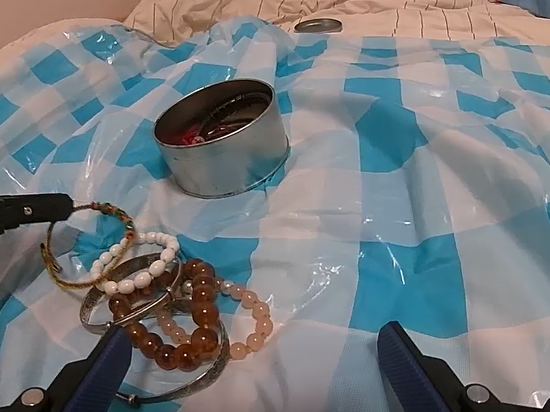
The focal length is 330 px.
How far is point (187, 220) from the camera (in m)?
0.22
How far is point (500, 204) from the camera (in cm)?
12.4
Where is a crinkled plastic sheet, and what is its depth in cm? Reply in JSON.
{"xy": [486, 196], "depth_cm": 13.2}
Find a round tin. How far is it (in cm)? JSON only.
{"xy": [221, 141], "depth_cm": 20.4}
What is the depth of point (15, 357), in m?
0.13
